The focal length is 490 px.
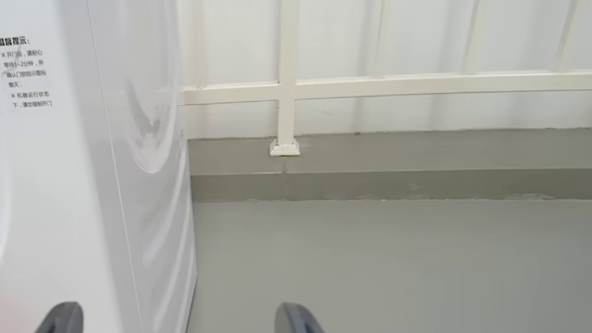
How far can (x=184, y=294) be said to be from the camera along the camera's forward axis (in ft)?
2.300

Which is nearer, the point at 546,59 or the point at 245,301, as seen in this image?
the point at 245,301

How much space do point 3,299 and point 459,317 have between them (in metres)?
0.680

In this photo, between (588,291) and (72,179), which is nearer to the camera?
(72,179)

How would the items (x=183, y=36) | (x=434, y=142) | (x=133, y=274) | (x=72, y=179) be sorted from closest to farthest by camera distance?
1. (x=72, y=179)
2. (x=133, y=274)
3. (x=183, y=36)
4. (x=434, y=142)

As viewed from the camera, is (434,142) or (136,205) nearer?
(136,205)

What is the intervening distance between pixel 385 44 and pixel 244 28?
311mm

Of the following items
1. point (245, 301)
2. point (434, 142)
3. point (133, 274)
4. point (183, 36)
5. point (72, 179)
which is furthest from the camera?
point (434, 142)

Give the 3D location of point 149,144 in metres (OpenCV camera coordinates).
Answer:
(-0.152, -0.026, 0.503)

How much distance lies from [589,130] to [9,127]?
4.577 ft

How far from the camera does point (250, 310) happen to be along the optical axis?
790 mm

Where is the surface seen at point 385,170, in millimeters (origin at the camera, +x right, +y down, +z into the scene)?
(188, 14, 1158)

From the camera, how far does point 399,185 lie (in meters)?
1.167

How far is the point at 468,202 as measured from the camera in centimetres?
116.0

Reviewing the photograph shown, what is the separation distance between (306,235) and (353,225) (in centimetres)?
10.4

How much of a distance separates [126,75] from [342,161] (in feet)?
2.695

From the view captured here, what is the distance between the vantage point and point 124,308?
1.307 ft

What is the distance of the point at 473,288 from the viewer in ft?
2.904

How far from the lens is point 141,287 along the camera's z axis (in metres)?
0.456

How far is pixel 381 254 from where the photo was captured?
971 millimetres

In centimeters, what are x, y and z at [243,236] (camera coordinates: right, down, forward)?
(-10.5, 14.4, 100.6)

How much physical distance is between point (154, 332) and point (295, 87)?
76.3 cm

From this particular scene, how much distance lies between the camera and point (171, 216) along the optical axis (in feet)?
1.987
